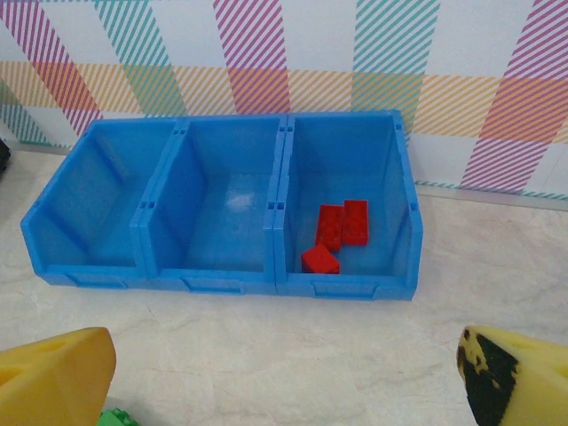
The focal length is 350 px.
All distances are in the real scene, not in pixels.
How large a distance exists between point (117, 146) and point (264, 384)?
1.378ft

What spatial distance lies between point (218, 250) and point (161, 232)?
0.311 feet

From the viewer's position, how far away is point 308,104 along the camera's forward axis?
500 mm

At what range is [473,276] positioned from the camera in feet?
1.41

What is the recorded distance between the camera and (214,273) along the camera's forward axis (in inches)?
15.97

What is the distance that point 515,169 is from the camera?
1.627 ft

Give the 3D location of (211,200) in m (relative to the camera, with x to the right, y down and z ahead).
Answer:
(-0.107, -0.022, 0.548)

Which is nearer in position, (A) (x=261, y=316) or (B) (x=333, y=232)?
(A) (x=261, y=316)

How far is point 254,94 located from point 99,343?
0.47m

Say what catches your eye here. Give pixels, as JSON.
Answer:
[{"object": "bins", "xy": [231, 266]}]

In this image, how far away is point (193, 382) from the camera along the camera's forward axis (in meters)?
0.39

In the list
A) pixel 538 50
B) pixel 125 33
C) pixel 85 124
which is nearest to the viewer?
pixel 538 50

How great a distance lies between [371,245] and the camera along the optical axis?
1.535 ft

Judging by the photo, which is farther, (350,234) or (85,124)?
(85,124)

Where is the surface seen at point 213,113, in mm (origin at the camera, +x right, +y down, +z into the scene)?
(-106, -162, 557)

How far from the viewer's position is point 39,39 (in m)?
0.53

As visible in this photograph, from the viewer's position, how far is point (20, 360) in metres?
0.07

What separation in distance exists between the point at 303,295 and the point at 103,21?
460mm
